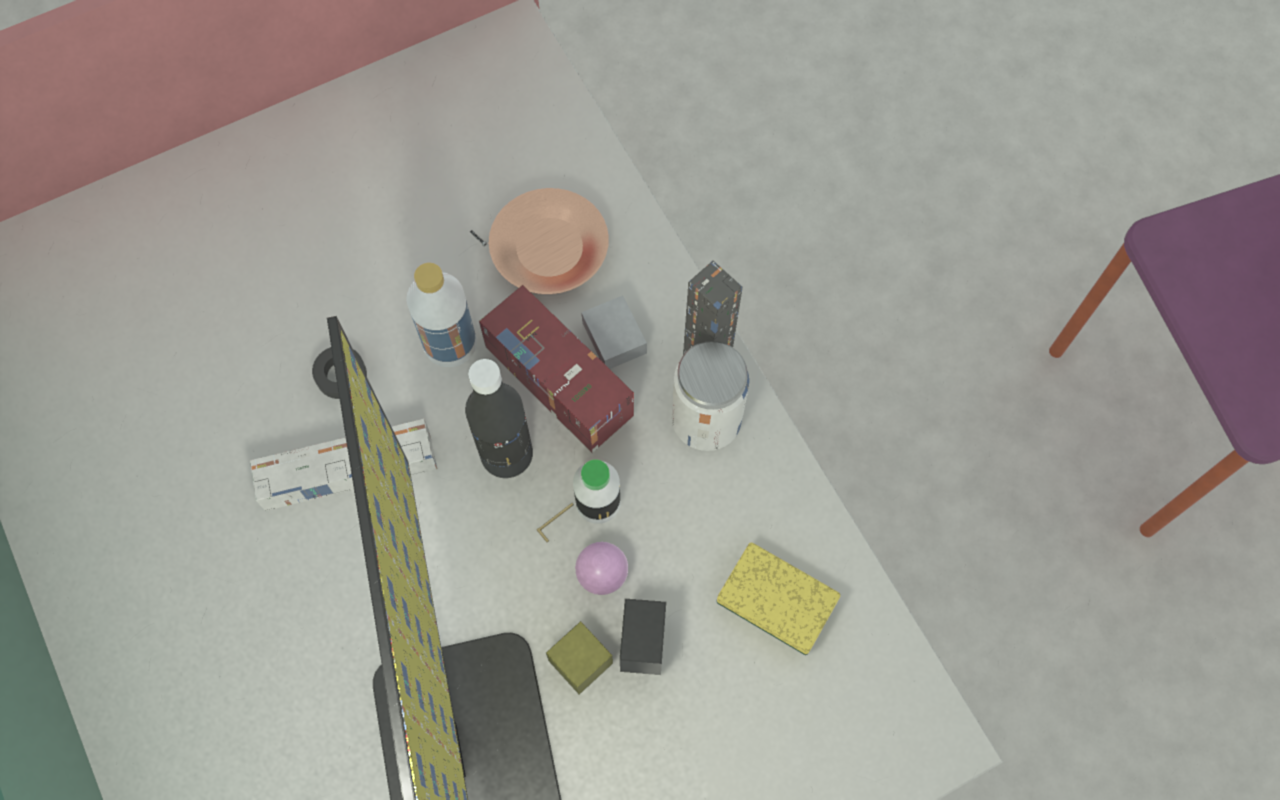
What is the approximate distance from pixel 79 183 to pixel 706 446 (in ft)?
2.732

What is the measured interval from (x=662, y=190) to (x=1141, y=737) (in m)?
1.366

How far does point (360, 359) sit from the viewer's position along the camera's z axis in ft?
4.967

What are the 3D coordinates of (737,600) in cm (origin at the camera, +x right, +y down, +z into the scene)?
(10.4, 21.3, 140.4)

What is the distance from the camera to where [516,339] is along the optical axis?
146.5 cm

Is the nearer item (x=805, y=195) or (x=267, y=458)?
(x=267, y=458)

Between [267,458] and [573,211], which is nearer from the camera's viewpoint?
[267,458]

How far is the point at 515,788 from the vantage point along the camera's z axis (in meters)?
1.347

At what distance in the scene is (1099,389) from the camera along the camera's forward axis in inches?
99.69

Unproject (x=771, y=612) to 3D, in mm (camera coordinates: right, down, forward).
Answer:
(139, 225, 1399)

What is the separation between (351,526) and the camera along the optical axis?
146.0cm

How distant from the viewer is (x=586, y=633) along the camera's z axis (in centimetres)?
136.7

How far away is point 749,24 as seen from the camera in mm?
2848

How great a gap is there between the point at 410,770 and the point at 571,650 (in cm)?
45.7

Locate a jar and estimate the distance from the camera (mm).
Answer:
(709,395), 1369 mm

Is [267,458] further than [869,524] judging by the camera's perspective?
No

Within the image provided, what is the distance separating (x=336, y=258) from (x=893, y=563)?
4.115 ft

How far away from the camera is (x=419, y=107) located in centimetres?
166.3
